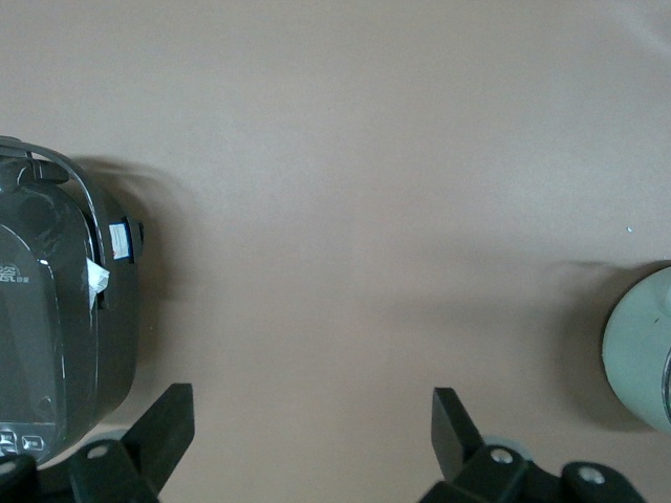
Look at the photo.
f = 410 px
The spot at (548, 88) is less than 1000 mm from camera, true?
A: No
B: Yes
B
what depth is the spot at (285, 49) at
A: 573 mm
B: 1141 mm
A
Distance of the spot at (194, 372) relative to the spot at (581, 119)?
A: 685 mm
B: 2983 mm
C: 6227 mm
D: 1429 mm
A
From this vantage point, how far off is the spot at (581, 119)?
A: 317 mm
B: 569 mm
B
I'd like to know the distance between the spot at (548, 88) and the spot at (190, 17).
A: 517 mm
B: 888 mm
A
depth of the spot at (233, 396)
A: 980 mm
B: 636 mm
C: 1509 mm
B
Please report the distance between the lens and the spot at (320, 366).
A: 431 mm
B: 298 mm
C: 625 mm
D: 906 mm
C
